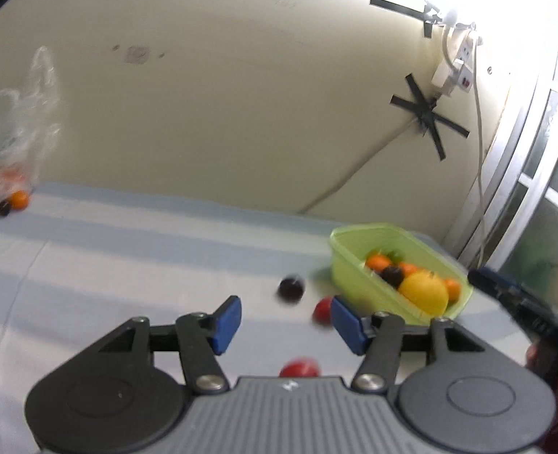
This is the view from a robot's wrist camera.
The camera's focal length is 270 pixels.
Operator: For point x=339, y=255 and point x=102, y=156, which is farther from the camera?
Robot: Point x=102, y=156, it's more distant.
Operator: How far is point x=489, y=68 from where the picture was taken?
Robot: The depth is 395 mm.
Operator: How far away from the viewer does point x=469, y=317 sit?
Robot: About 324 mm.
